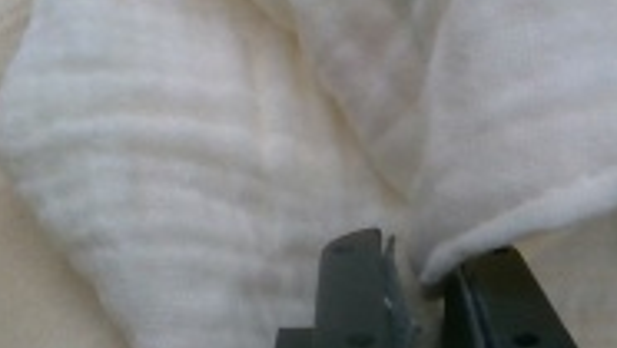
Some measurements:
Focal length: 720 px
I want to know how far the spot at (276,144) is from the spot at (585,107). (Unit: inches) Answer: 1.8 in.
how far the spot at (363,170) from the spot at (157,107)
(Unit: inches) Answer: 1.3 in.
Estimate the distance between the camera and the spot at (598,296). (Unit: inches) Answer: 3.9 in.
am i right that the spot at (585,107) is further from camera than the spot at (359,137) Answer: No.
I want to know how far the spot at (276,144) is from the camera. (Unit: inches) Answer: 4.4 in.
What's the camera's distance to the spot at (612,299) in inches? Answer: 3.9 in.
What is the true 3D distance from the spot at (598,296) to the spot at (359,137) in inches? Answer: 1.7 in.
